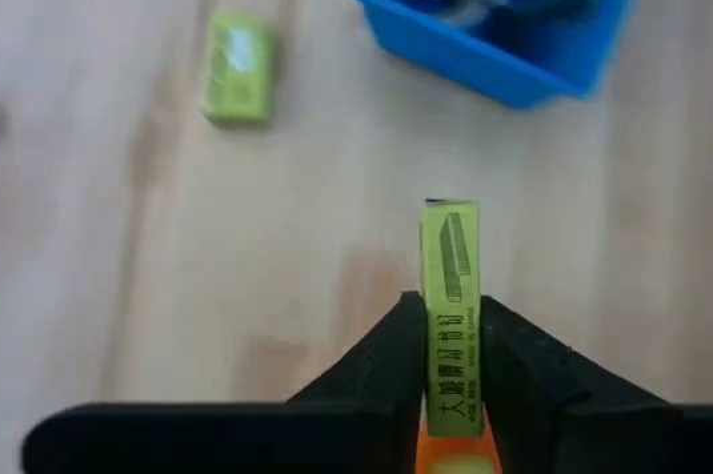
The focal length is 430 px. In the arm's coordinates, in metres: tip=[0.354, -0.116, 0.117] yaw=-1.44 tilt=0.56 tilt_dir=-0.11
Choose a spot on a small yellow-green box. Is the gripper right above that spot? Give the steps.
Small yellow-green box: pixel (449, 261)
Going straight down, the gripper lands at: (450, 313)
Error right in the image ≈ -0.005 m
Error up in the image ≈ 0.011 m
Image right, in the arm's axes = (cos(yaw), sin(yaw)) = (cos(-1.44), sin(-1.44)) = (0.130, -0.991)
Image up, in the arm's axes = (-sin(yaw), cos(yaw)) = (0.991, 0.130)
Move = error right × image right + error up × image up = -0.005 × (0.130, -0.991) + 0.011 × (0.991, 0.130) = (0.010, 0.006) m
Target = tip + move = (0.354, -0.116) + (0.010, 0.006) = (0.364, -0.110) m
Distance to move = √(0.010² + 0.006²) = 0.012 m
Lined up (within 0.02 m)? 0.012 < 0.02, so yes
